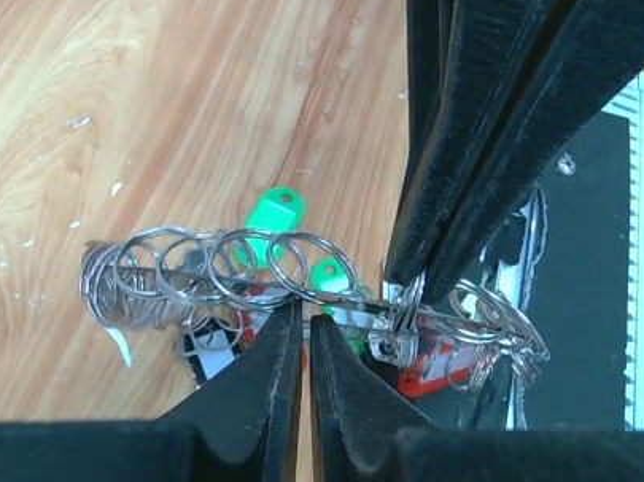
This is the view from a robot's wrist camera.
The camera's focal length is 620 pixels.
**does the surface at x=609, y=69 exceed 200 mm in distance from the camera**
no

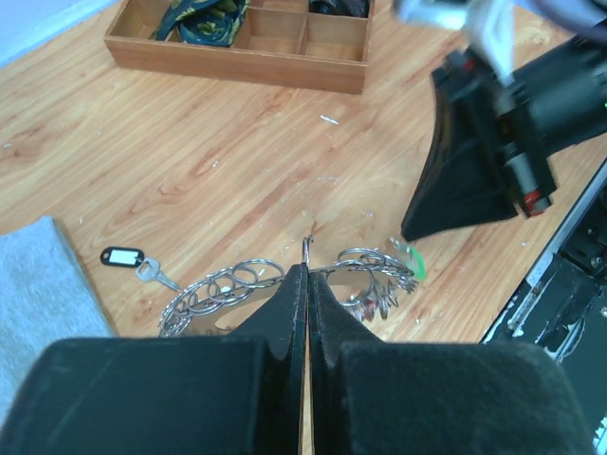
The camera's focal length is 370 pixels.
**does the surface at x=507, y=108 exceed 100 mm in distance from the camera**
yes

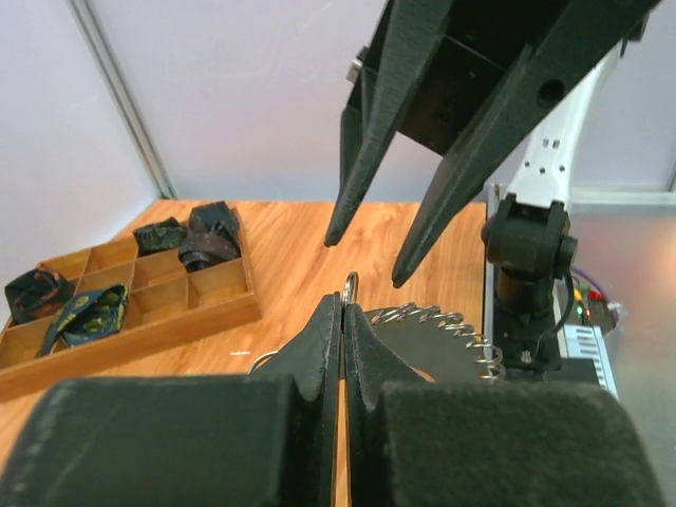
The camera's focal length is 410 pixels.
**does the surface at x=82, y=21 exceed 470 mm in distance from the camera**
yes

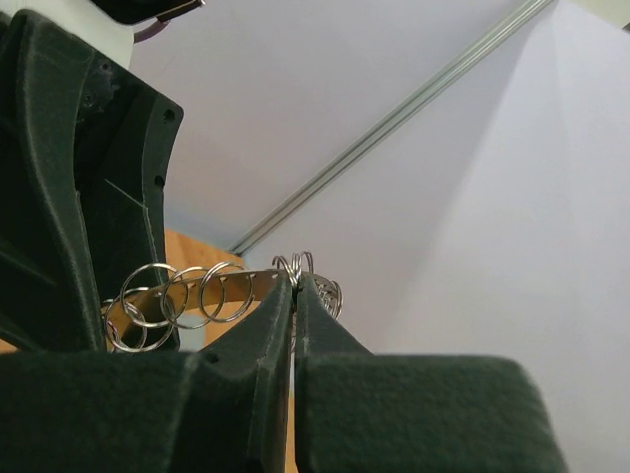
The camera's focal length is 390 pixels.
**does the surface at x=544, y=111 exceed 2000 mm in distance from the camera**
no

